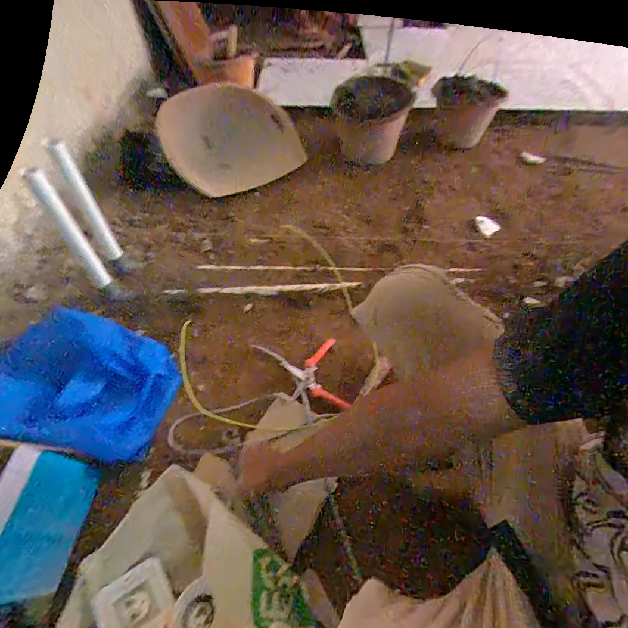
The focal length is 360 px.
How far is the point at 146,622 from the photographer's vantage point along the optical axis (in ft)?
1.630

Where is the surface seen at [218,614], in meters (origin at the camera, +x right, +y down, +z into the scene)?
(-0.135, 0.423, 0.500)

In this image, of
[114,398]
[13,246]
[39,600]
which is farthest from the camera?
[13,246]

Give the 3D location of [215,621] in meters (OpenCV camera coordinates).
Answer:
(-0.137, 0.428, 0.493)

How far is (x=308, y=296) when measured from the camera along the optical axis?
85.2 cm

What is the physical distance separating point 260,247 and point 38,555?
677mm

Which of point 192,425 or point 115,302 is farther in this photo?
point 115,302

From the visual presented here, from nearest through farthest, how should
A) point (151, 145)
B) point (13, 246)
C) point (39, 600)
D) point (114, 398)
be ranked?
point (39, 600)
point (114, 398)
point (151, 145)
point (13, 246)

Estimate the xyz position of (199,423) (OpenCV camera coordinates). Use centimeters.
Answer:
(-21.0, 20.0, 65.1)

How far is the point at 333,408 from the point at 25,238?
0.841 m

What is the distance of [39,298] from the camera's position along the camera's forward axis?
843 mm

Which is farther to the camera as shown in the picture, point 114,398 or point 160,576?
point 114,398

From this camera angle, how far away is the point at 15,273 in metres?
0.824

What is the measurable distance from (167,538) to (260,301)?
19.72 inches

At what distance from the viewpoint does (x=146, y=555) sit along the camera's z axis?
0.538 metres

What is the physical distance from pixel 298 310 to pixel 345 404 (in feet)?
0.815

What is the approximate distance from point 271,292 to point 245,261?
0.125 m

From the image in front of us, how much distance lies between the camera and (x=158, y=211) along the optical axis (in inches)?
34.06

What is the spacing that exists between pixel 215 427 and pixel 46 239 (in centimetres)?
69.1

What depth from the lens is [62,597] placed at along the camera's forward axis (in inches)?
18.99

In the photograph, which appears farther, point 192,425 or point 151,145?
point 151,145

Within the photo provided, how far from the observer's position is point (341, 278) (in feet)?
2.937

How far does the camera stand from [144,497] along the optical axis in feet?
1.860
